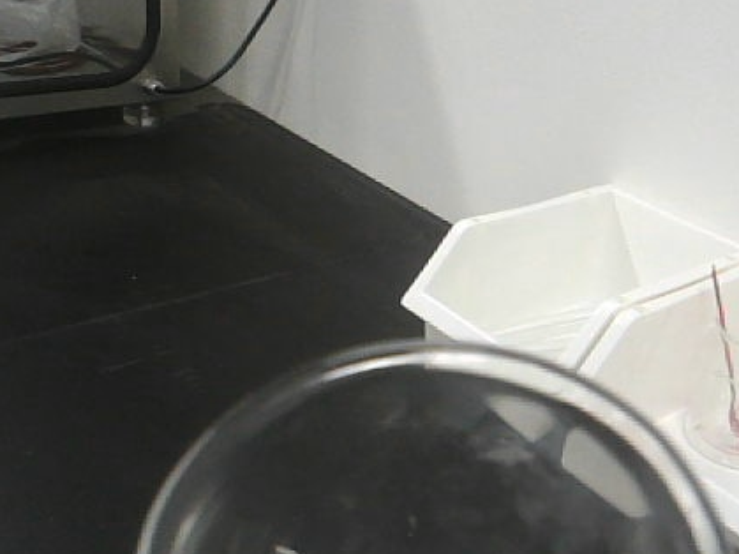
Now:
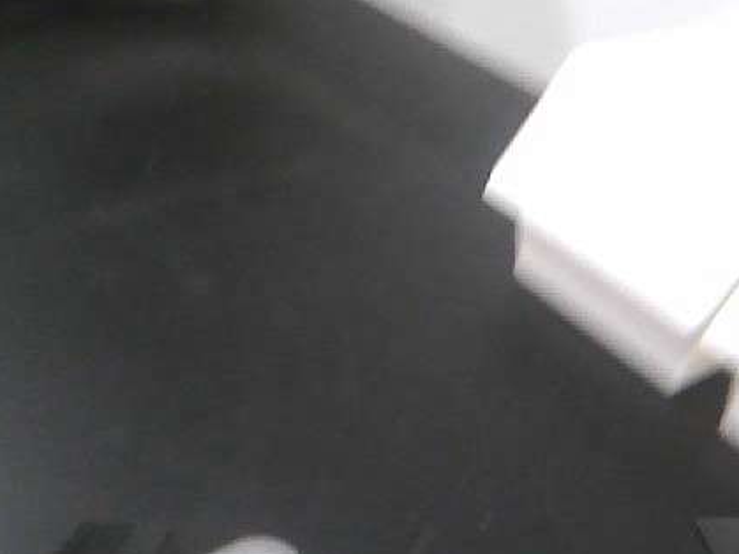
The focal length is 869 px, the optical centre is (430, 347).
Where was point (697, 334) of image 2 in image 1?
hidden
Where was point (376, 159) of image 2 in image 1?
[312, 273]
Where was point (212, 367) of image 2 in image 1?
[198, 443]
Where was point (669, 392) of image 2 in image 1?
[538, 450]
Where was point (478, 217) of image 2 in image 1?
[398, 315]
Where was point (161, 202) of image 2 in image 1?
[142, 312]
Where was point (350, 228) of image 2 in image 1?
[295, 330]
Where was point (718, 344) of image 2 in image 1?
hidden
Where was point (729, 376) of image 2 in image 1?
hidden
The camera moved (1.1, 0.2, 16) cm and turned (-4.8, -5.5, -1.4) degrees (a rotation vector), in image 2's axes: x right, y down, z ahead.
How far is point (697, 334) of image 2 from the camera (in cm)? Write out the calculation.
Same point in image 1: hidden, so can't triangulate
Depth by eye ≈ 40.2 cm
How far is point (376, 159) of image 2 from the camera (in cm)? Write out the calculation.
Same point in image 1: (312, 273)
Lens distortion: small
With the camera's turn undone = (312, 273) rotated by (4.8, 5.5, 1.4) degrees = (398, 198)
Disparity in y = 198 - 159 = 39 px
Pixels from centre = 198 - 347 = -149 px
Depth = (focal length * move down - pixels from centre * move ahead) / disparity = (869 * 0.2 - (-149) * 16) / 39 = (173.8 - (-2384)) / 39 = 2557.8 / 39 = 65.6 cm
